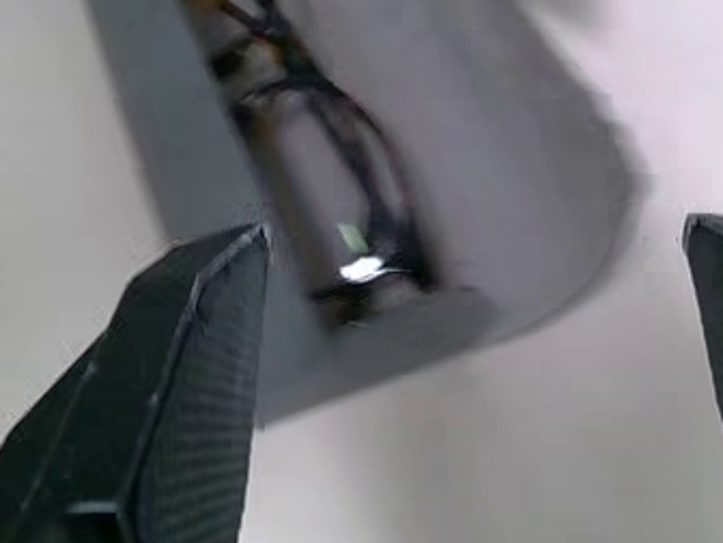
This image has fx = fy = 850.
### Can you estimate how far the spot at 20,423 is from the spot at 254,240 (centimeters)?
3.6 centimeters.

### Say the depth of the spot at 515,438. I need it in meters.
0.180 meters.

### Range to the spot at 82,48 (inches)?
8.9 inches.

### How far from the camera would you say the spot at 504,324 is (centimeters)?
19.5 centimeters.

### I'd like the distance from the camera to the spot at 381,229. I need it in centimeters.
20.4 centimeters.

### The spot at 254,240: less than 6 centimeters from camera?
No.

